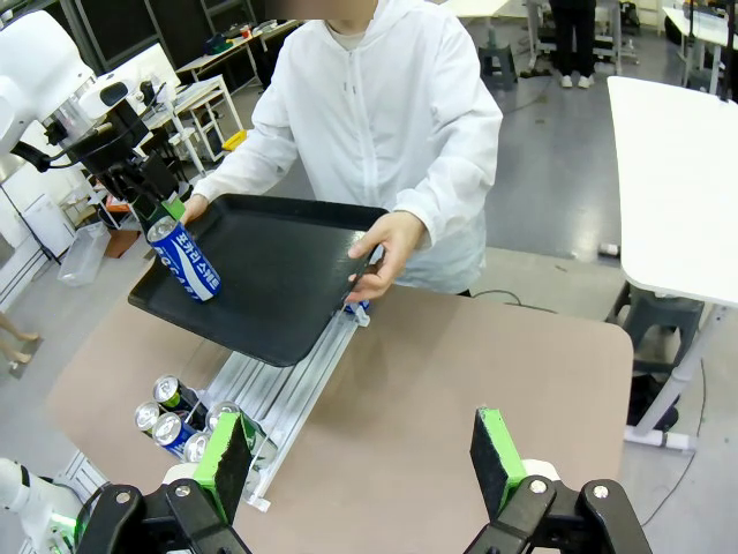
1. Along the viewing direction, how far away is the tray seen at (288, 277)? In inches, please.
24.1
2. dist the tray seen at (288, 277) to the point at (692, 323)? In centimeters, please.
129.4
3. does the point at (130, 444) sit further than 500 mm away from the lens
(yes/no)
yes
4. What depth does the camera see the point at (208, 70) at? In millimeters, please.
4251
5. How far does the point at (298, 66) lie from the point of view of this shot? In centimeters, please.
65.6
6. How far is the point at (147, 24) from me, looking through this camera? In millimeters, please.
3498
